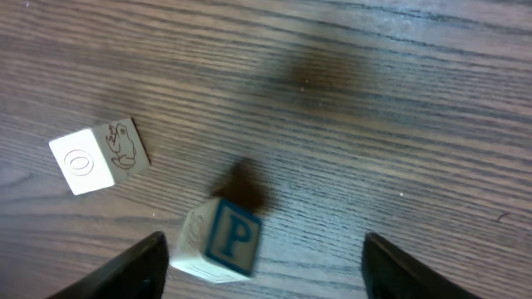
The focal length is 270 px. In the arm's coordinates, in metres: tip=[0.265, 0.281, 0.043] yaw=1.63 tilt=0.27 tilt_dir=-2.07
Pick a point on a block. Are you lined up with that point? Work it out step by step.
Block: pixel (100, 156)
Spot straight below the gripper: (285, 188)
Error right in the image ≈ -0.086 m
Error up in the image ≈ 0.020 m
Image right, in the arm's axes = (cos(yaw), sin(yaw)) = (cos(1.63), sin(1.63)) = (-0.059, 0.998)
Image up, in the arm's axes = (-sin(yaw), cos(yaw)) = (-0.998, -0.059)
Move = error right * image right + error up * image up = -0.086 * (-0.059, 0.998) + 0.020 * (-0.998, -0.059) = (-0.015, -0.087) m
Target = tip + move = (0.265, 0.281) + (-0.015, -0.087) = (0.250, 0.194) m
Distance to move = sqrt((-0.015)^2 + (-0.087)^2) = 0.088 m
Lined up (within 0.02 m)? 0.088 >= 0.02, so no
